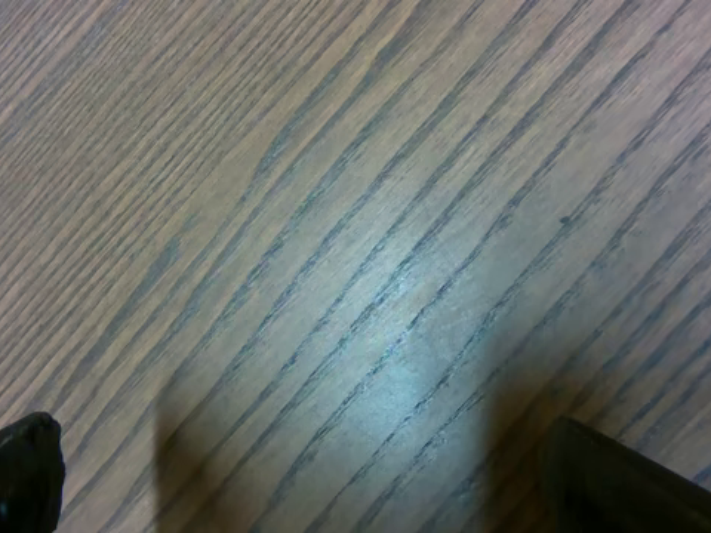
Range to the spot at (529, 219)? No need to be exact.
11 centimeters.
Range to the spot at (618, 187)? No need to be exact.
11 centimeters.
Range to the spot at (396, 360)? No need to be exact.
11 centimeters.
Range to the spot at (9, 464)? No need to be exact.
7 centimeters.
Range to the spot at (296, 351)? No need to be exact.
12 centimeters.
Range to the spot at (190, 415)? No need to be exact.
12 centimeters.
